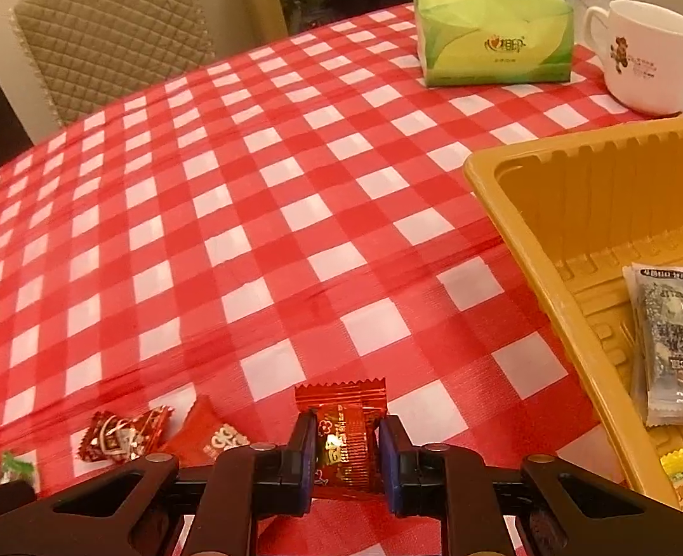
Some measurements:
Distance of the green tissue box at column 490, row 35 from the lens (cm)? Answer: 34.1cm
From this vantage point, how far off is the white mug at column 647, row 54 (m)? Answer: 0.285m
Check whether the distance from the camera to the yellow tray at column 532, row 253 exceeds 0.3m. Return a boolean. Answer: false
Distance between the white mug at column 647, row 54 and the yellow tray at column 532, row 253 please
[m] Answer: 0.266m
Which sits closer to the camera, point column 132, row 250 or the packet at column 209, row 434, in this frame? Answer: the packet at column 209, row 434
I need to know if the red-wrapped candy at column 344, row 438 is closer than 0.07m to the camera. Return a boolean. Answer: false
